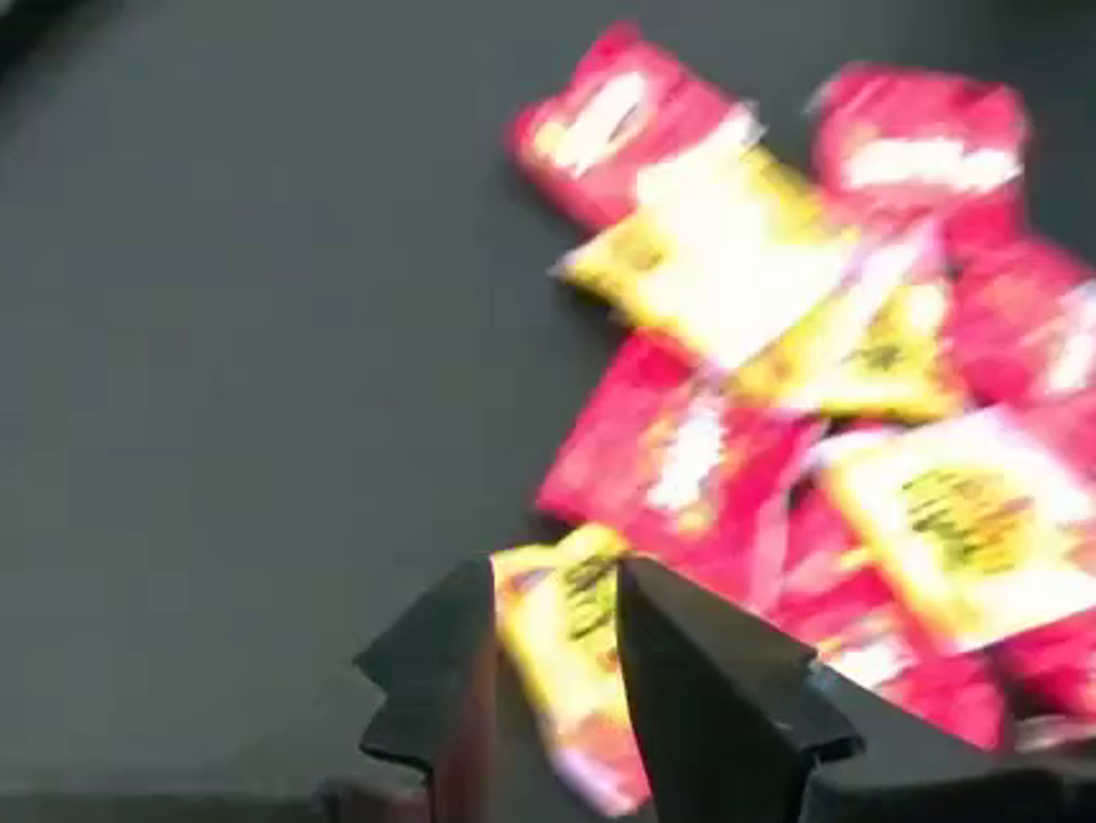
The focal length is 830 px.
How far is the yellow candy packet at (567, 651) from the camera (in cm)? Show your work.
Actual span ≈ 6.9 cm
Opposite edges: (558, 546), (581, 795)
Apparent span = √((581 - 558)² + (795 - 546)²) = 250 px
Depth = focal length × actual span / apparent span = 830 × 6.9 / 250 = 22.9 cm
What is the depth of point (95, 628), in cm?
23.0
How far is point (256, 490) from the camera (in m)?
0.250
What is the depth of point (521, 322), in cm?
28.4
